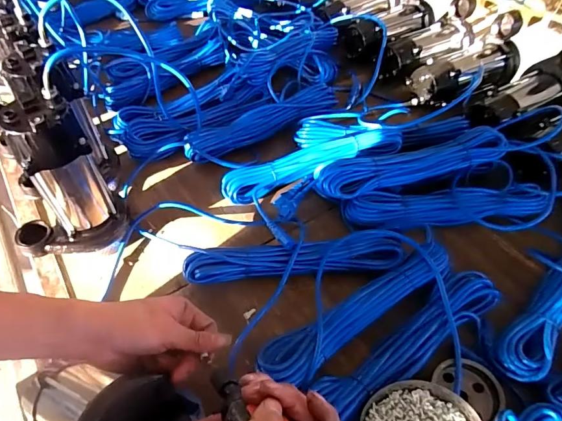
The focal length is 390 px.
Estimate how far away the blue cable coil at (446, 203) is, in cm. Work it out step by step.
Opposite edges: (341, 211), (552, 203)
Physical size ≈ 36.3 cm
Size in the image = √((552 - 341)² + (211 - 203)²) = 211 px
Distance from the camera = focal length · physical size / size in the image = 390 · 36.3 / 211 = 67.1 cm
